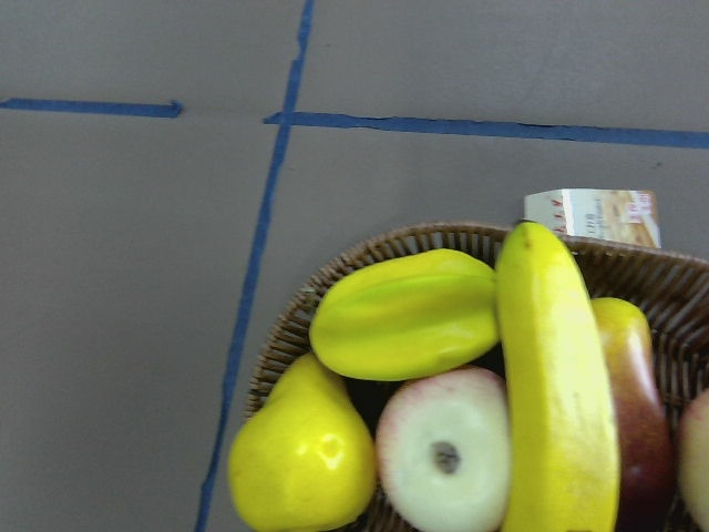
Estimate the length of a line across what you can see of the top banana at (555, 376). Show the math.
Actual size ≈ 4.0 cm
Edges: (508, 378), (607, 375)
Size in the image = √((607 - 508)² + (378 - 375)²) = 99 px
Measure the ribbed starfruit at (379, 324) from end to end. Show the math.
Actual size ≈ 9.8 cm
Edges: (310, 340), (495, 298)
Size in the image = √((495 - 310)² + (340 - 298)²) = 190 px
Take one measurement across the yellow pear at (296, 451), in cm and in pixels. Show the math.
Actual size ≈ 7.0 cm
Edges: (252, 417), (366, 505)
Size in the image = √((366 - 252)² + (505 - 417)²) = 144 px
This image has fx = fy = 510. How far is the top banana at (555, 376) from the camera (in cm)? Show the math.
Distance from the camera = focal length · actual size / size in the image = 510 · 4.0 / 99 = 20.6 cm
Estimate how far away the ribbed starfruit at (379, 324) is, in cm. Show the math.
Distance from the camera = focal length · actual size / size in the image = 510 · 9.8 / 190 = 26.3 cm
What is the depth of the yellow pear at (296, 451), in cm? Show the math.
Distance from the camera = focal length · actual size / size in the image = 510 · 7.0 / 144 = 24.8 cm
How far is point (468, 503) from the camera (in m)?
0.222
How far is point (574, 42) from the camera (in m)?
0.331
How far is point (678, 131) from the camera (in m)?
0.306
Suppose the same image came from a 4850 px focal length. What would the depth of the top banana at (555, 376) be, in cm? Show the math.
Distance from the camera = focal length · actual size / size in the image = 4850 · 4.0 / 99 = 196.0 cm
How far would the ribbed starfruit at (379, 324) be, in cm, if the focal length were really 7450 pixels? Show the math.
Distance from the camera = focal length · actual size / size in the image = 7450 · 9.8 / 190 = 384.3 cm
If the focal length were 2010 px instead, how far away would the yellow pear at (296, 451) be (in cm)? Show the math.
Distance from the camera = focal length · actual size / size in the image = 2010 · 7.0 / 144 = 97.7 cm
